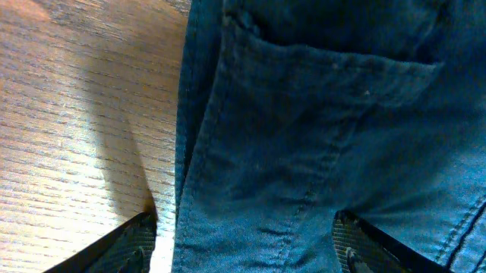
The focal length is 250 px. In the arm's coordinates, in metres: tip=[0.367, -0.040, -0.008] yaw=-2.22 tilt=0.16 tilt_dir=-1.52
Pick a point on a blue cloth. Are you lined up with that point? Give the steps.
Blue cloth: at (331, 112)
Going straight down, the gripper lands at: (241, 219)
Error right in the image: about 0.032 m
Error up in the image: about 0.043 m
Image right, in the arm's axes = (cos(yaw), sin(yaw)) = (cos(-2.22), sin(-2.22)) = (-0.605, -0.797)
Image up, in the arm's axes = (-sin(yaw), cos(yaw)) = (0.797, -0.605)
Move = error right * image right + error up * image up = 0.032 * (-0.605, -0.797) + 0.043 * (0.797, -0.605) = (0.015, -0.052) m
Target = tip + move = (0.367, -0.040) + (0.015, -0.052) = (0.382, -0.092) m
Length of the move = sqrt(0.015^2 + (-0.052)^2) = 0.054 m
Lined up (within 0.02 m)? 0.054 >= 0.02, so no
